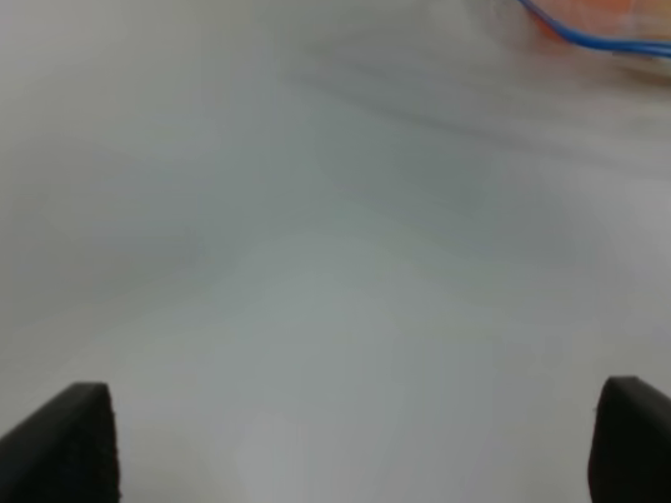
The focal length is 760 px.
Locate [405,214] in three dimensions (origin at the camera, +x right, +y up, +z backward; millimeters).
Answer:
(39, 21, -425)

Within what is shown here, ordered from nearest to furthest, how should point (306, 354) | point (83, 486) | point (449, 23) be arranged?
point (83, 486), point (306, 354), point (449, 23)

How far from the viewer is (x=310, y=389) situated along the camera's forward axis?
0.359 m

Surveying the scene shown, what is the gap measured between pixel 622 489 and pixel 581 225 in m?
0.337

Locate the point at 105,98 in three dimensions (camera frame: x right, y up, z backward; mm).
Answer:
(-138, 92, -457)

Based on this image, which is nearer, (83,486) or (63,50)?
(83,486)

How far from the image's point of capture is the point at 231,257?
39.9 cm

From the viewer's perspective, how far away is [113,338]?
0.366 m

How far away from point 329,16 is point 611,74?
194 mm

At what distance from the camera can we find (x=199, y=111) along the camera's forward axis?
45.7cm

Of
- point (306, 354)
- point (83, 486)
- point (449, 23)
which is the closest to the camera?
point (83, 486)

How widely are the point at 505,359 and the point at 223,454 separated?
0.145m

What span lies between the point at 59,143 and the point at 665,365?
0.347 metres

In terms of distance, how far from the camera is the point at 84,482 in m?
0.109

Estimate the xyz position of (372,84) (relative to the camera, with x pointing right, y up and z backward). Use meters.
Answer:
(0.024, 0.107, -0.485)

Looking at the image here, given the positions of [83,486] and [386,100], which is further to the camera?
[386,100]

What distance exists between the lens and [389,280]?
0.399 metres

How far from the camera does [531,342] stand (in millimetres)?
385

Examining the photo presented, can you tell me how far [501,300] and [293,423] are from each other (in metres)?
0.129

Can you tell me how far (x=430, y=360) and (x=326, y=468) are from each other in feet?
0.245

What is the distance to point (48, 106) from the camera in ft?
1.473

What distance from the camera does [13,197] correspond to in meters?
0.409
